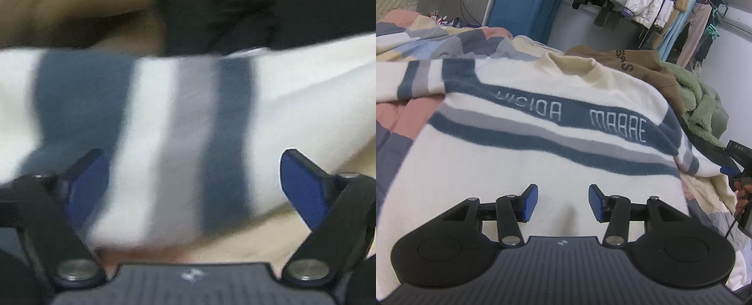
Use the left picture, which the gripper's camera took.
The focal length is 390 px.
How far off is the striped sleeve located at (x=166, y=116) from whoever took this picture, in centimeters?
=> 29.7 cm.
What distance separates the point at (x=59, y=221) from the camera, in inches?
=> 3.1 in.
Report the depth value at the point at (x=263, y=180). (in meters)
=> 0.250 m.
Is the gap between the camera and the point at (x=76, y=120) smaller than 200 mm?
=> No.
